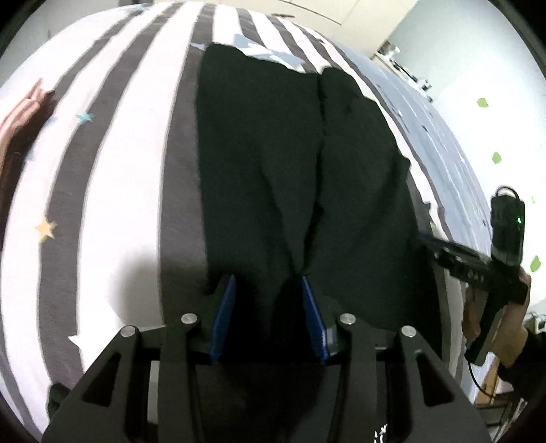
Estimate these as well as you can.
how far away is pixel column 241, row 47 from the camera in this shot 11.5 inches
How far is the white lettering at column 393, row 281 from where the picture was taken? no white lettering in this image
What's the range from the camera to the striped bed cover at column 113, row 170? 5.6 inches
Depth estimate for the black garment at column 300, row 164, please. 7.8 inches
